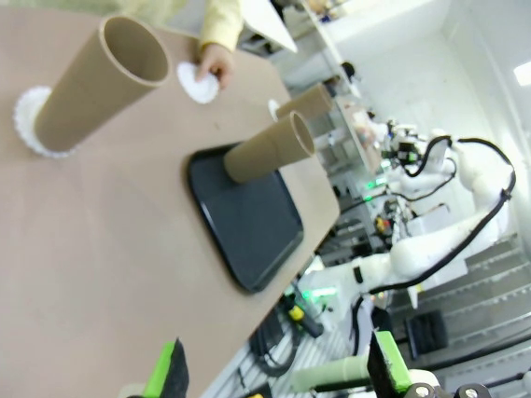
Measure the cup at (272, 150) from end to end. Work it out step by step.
True size ≈ 17.0 cm
Endpoints: (230, 177), (308, 129)
Size in the image = √((308 - 230)² + (177 - 129)²) = 92 px
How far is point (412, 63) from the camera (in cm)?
408.3
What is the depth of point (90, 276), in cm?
34.1
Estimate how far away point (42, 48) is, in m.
0.35
